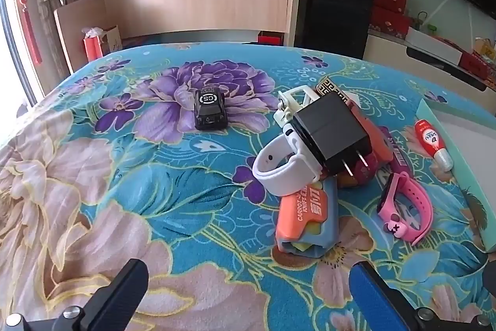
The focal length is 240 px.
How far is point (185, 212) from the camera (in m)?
0.17
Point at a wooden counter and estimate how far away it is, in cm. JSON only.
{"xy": [184, 3], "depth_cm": 109.0}
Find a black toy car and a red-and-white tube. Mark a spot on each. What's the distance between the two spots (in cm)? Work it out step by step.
Black toy car: pixel (209, 108), depth ~ 22.3 cm
Red-and-white tube: pixel (434, 145), depth ~ 22.0 cm
Gap in the image plane ~ 25.9 cm
Depth gap = 22.3 - 22.0 = 0.3 cm
Total distance = sqrt(gap in the image plane**2 + depth gap**2) = sqrt(25.9**2 + 0.3**2) = 25.9 cm
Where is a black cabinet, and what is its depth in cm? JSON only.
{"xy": [337, 11], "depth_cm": 91.1}
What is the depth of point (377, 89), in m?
0.31
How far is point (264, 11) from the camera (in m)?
1.11
